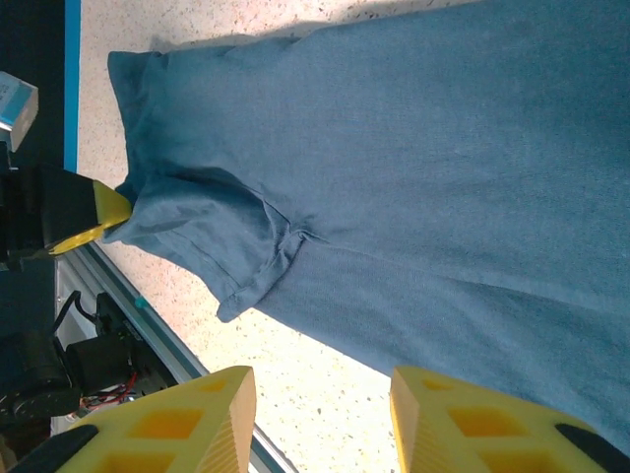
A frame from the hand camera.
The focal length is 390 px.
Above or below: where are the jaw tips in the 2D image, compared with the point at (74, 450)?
above
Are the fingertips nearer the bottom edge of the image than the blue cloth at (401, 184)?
yes
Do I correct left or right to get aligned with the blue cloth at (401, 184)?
right
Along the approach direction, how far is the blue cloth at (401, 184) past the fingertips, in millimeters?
134 mm
